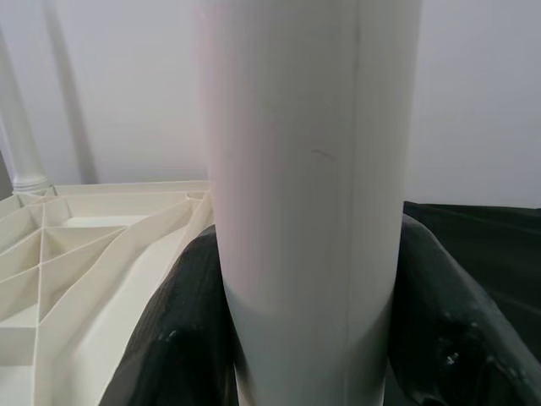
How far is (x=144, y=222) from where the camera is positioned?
406 millimetres

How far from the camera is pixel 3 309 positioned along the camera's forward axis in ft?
0.924

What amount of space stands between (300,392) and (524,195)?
1.629 ft

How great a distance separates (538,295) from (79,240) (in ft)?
1.541

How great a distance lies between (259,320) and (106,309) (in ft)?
0.931

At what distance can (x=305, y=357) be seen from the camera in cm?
6.0

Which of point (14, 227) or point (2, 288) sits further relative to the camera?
point (14, 227)

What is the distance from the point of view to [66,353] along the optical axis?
0.238 meters

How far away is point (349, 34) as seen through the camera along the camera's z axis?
0.053m

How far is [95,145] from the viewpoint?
2.013ft

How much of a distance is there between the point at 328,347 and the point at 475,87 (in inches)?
18.37

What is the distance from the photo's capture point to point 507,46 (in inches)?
16.26

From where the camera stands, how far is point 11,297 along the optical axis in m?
0.289

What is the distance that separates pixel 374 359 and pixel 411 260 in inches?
0.81

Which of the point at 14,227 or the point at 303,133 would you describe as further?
the point at 14,227

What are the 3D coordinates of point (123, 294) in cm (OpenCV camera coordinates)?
(-13.7, 9.0, 31.8)

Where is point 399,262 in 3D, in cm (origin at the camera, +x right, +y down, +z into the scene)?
(2.4, 1.2, 6.5)

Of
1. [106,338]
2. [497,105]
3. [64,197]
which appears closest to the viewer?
[106,338]

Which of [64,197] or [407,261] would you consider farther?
[64,197]

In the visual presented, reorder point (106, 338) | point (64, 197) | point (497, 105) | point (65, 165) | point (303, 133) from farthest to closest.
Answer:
1. point (65, 165)
2. point (64, 197)
3. point (497, 105)
4. point (106, 338)
5. point (303, 133)

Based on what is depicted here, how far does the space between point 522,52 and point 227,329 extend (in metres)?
0.508

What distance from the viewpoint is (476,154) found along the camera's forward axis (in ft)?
1.425

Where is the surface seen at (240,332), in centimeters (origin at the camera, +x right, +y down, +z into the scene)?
(-0.6, 2.5, 6.4)
